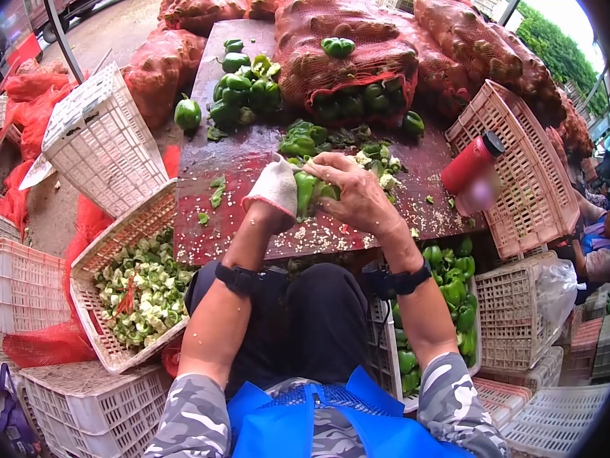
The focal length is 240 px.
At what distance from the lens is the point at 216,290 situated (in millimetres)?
307

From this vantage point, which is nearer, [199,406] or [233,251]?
[199,406]

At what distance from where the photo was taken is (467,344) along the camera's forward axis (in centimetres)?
52.8

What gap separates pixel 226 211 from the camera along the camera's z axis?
1.651 feet

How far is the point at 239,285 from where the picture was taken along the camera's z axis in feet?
1.04

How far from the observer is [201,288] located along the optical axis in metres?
0.37

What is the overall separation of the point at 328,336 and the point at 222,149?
1.621ft

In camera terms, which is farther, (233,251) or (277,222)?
(277,222)

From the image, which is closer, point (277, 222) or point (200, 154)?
point (277, 222)

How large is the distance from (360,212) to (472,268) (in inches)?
20.66

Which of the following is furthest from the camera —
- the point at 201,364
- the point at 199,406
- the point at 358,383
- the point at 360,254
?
the point at 360,254

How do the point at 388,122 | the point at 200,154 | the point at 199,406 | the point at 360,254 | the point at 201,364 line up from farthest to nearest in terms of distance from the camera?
the point at 360,254, the point at 388,122, the point at 200,154, the point at 201,364, the point at 199,406

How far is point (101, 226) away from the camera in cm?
64.2

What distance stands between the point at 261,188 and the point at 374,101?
49.4 centimetres

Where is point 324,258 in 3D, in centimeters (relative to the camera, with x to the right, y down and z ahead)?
(7.1, 10.7, 85.6)

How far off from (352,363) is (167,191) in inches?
24.90

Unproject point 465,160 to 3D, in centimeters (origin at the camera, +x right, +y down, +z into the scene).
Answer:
(42.9, -17.7, 49.9)

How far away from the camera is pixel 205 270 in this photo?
0.37 m

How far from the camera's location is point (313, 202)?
369 mm

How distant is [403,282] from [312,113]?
0.48 meters

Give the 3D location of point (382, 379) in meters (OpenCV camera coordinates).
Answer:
(0.233, 0.440, 0.561)

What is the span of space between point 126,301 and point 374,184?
699 millimetres

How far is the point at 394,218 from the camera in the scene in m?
0.32
